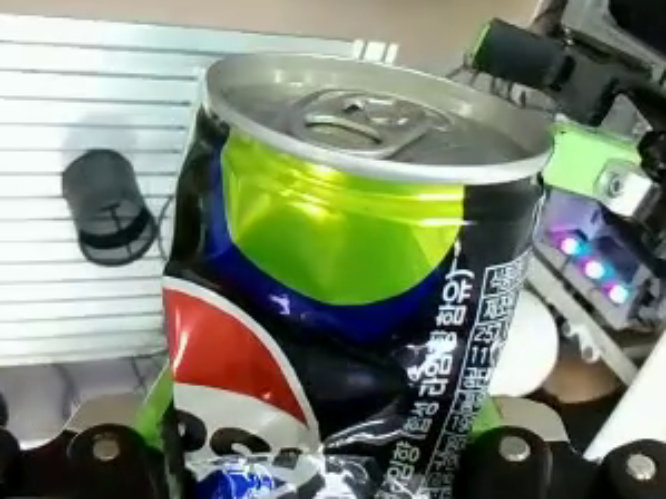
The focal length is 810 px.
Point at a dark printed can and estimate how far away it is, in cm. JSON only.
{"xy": [361, 197], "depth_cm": 10.9}
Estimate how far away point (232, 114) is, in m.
0.12
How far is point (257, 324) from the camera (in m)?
0.12
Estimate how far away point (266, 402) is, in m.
0.12
